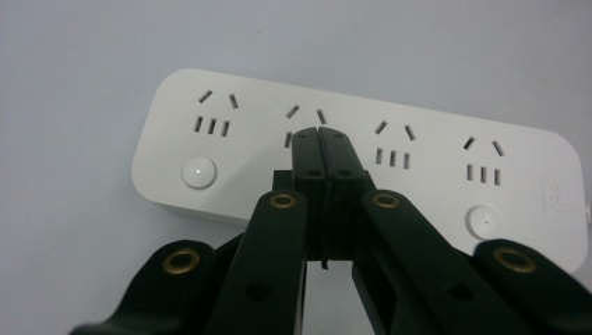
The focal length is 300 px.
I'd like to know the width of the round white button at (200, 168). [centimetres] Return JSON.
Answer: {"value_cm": 1.4}
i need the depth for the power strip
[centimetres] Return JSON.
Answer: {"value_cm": 13.8}
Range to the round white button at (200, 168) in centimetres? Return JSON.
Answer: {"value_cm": 13.3}
